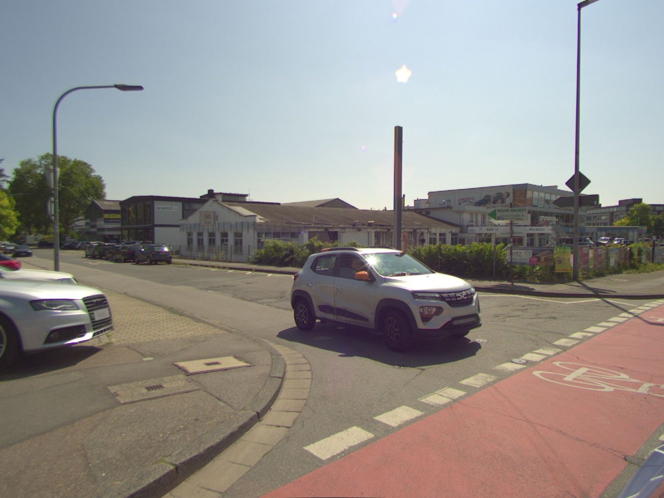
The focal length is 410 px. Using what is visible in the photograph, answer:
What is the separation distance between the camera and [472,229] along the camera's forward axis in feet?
188

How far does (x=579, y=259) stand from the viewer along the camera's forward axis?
1396 cm

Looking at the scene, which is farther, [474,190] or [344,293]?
[474,190]

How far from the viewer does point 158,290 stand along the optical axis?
1389 centimetres

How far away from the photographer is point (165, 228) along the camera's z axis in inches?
2290

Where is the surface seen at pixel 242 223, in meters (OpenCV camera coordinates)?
(-8.18, -2.20, 37.60)

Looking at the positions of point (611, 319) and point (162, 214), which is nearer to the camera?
point (611, 319)

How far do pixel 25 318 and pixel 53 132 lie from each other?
368 inches

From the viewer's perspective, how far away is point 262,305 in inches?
411

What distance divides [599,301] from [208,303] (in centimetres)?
980

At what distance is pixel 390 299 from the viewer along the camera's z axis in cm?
596

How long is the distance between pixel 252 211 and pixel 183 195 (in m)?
23.8

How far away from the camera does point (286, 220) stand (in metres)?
35.7

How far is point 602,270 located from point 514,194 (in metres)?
57.0

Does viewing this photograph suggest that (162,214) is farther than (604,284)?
Yes

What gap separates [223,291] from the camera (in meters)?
13.1

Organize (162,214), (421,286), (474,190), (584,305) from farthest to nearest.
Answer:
(474,190), (162,214), (584,305), (421,286)

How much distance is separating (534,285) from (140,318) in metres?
10.4

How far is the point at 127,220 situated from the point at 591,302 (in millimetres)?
68285

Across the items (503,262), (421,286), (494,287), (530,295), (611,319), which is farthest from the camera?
(503,262)

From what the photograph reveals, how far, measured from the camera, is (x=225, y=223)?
40.1 metres

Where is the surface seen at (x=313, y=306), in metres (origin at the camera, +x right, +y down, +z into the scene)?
(-0.35, 1.01, 7.52)

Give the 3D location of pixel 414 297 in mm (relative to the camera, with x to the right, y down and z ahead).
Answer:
(1128, 645, 5647)
